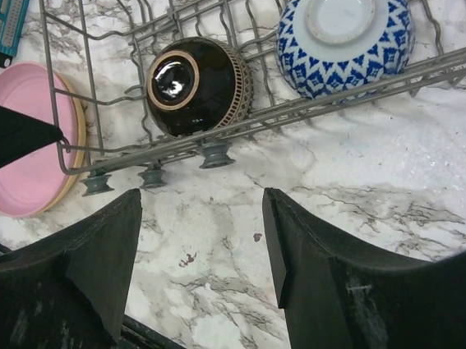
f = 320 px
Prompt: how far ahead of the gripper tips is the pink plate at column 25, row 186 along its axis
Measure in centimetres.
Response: Around 16.5 centimetres to go.

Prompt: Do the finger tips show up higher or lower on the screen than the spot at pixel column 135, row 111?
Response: The finger tips are lower in the image.

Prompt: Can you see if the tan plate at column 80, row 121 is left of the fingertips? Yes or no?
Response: Yes.

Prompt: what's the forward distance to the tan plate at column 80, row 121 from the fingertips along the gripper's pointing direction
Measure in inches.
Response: 7.8 inches.

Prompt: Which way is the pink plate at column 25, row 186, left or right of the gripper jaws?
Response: From what I can see, left.

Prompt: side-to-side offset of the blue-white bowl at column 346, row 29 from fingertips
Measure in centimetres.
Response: Approximately 10.3 centimetres right.

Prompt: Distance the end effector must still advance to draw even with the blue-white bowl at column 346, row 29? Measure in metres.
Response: 0.141 metres in the pointing direction.

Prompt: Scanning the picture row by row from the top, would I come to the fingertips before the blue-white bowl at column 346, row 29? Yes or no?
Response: No.

